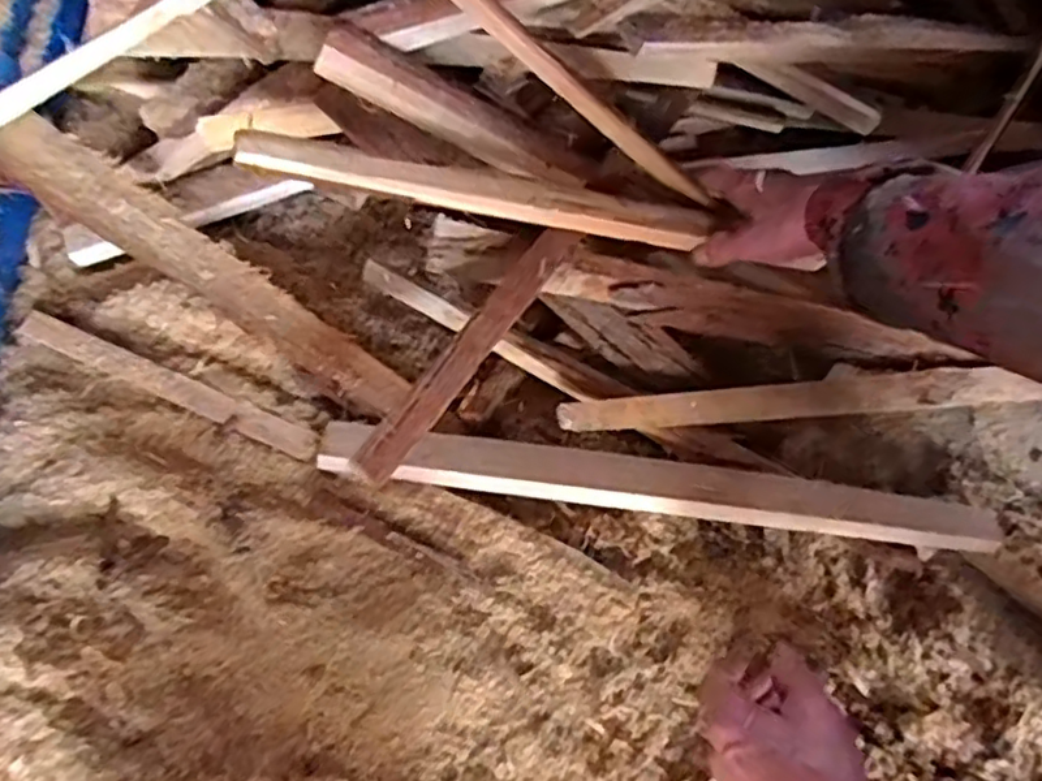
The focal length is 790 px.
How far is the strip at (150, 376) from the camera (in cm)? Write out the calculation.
Endpoints: (21, 323), (317, 449)
Actual size ≈ 23.7 cm
Size in pixels = √((317 − 21)² + (449 − 323)²) = 322 px
Depth = focal length × actual size ÷ size in pixels = 790 × 23.7 ÷ 322 = 58.1 cm
